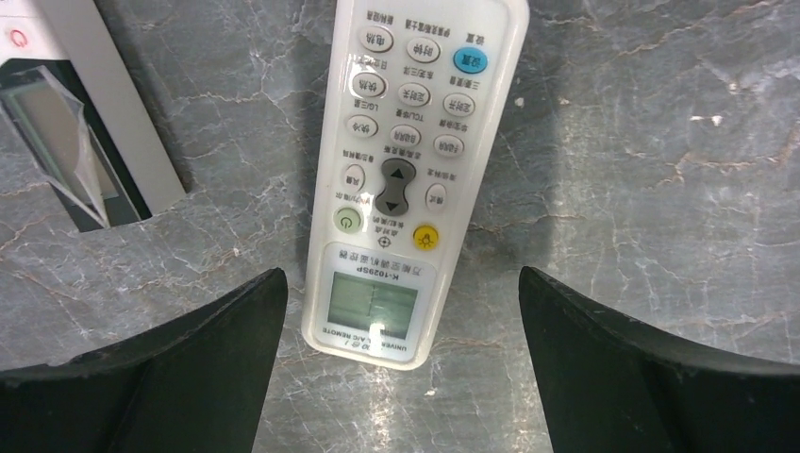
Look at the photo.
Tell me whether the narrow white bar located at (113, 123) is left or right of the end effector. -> Left!
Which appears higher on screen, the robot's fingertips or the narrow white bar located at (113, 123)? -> The narrow white bar located at (113, 123) is higher in the image.
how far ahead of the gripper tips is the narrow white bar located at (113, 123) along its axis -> That'd be 2.6 cm.
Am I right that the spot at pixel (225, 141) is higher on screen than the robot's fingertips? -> Yes.
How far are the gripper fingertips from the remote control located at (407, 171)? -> The remote control located at (407, 171) is 4.7 cm away.
